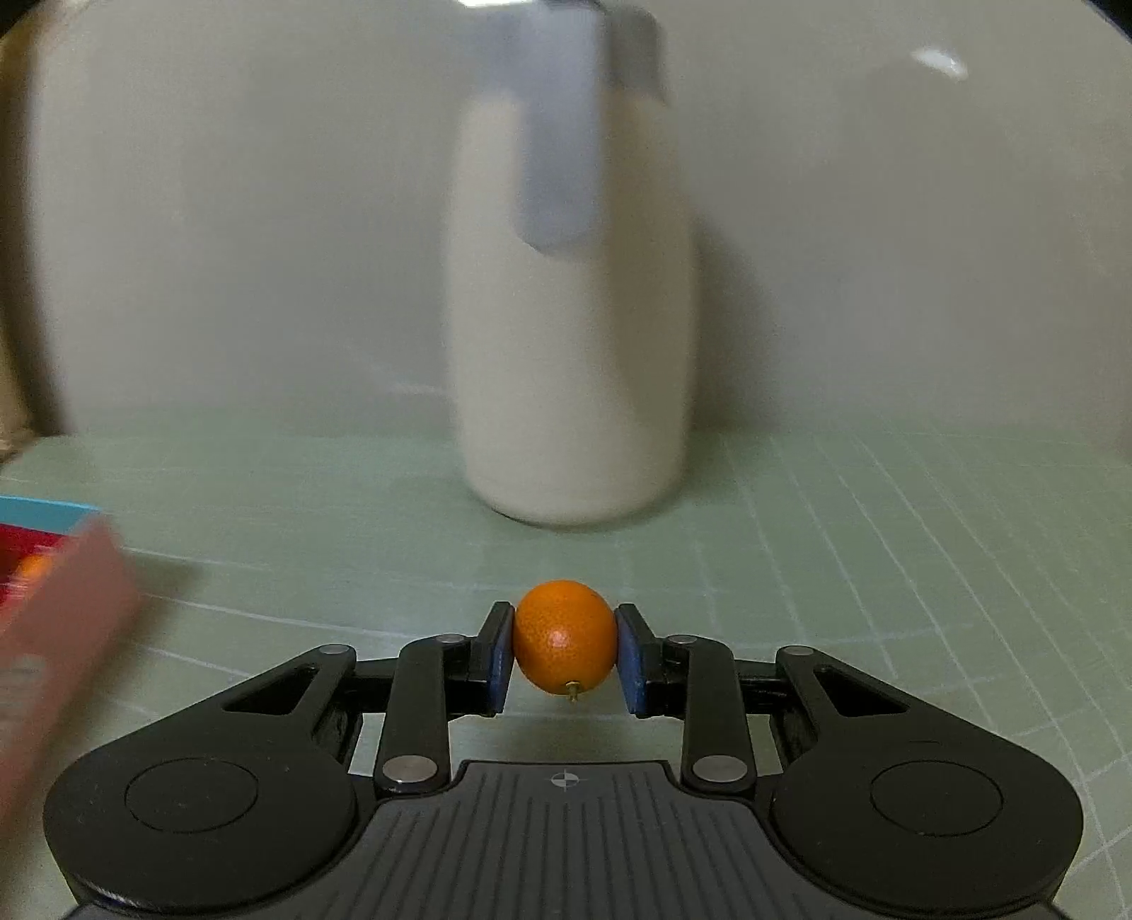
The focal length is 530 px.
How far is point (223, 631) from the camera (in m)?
0.192
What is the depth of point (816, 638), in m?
0.190
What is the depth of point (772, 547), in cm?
24.4
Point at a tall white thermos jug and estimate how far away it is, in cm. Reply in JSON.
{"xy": [572, 318], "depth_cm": 21.1}
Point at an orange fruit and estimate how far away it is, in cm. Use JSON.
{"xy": [564, 634], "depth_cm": 11.3}
